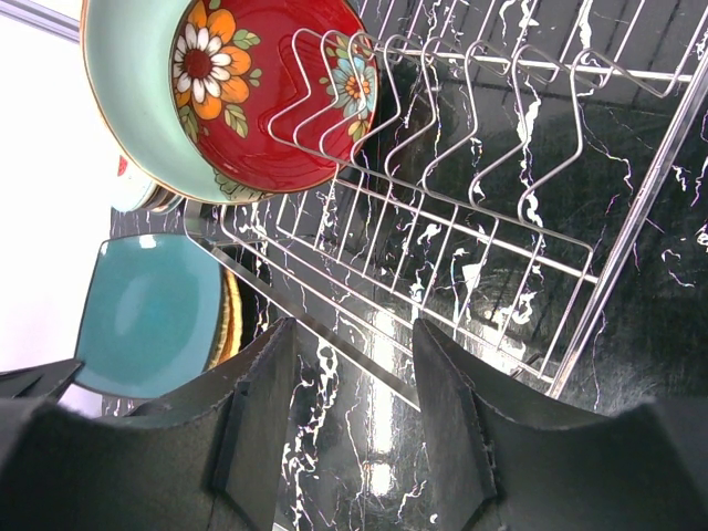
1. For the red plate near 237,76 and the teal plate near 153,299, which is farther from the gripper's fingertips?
The teal plate.
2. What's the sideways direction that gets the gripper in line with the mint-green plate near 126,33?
Left.
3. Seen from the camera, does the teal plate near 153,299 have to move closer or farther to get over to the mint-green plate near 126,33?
Closer.
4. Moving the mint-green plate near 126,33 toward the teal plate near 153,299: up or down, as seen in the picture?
Down.
